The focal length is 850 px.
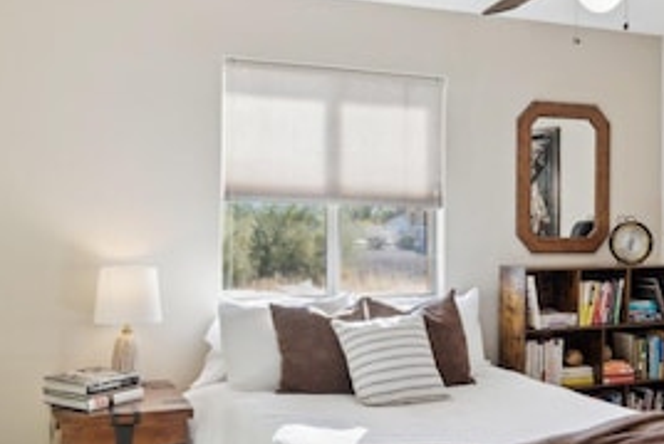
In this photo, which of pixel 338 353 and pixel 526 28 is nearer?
pixel 338 353

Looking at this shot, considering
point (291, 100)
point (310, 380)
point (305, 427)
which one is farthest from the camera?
point (291, 100)

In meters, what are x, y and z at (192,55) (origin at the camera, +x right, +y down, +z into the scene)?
(-0.67, -0.80, 4.12)

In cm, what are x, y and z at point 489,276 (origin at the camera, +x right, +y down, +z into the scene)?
(89, 31, 472)

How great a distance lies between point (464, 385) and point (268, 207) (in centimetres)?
133

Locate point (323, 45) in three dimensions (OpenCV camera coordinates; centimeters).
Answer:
(-4, -91, 436)

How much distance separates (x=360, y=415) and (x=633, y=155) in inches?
108

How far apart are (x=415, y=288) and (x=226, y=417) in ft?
4.90

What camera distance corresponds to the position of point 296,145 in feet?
14.2

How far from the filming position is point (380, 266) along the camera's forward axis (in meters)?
4.53

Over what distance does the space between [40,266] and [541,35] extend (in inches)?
117

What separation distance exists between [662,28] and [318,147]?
2.27 metres

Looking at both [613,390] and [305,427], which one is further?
[613,390]

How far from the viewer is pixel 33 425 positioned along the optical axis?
12.7 ft

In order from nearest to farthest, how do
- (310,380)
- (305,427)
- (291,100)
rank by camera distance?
1. (305,427)
2. (310,380)
3. (291,100)

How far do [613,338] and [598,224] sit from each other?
0.68 metres

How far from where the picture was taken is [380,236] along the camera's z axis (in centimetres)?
453

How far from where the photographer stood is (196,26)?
4.13 m

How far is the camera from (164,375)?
4.06 meters

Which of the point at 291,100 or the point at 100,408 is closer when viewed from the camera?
the point at 100,408

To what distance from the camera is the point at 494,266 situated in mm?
4726

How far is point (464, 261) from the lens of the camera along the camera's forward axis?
466 cm

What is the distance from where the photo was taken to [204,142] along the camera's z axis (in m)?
4.14
